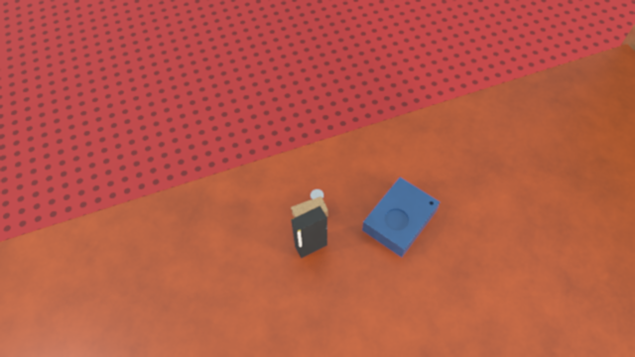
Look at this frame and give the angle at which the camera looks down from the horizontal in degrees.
59°
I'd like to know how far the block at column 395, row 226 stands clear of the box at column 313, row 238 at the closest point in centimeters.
6.6 cm
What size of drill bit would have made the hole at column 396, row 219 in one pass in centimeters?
4.1 cm
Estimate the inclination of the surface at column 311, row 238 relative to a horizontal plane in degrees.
90°
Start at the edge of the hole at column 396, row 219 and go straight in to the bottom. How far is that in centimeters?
0.6 cm
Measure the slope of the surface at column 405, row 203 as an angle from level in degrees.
0°
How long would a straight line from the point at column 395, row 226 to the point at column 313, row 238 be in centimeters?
14.3 cm
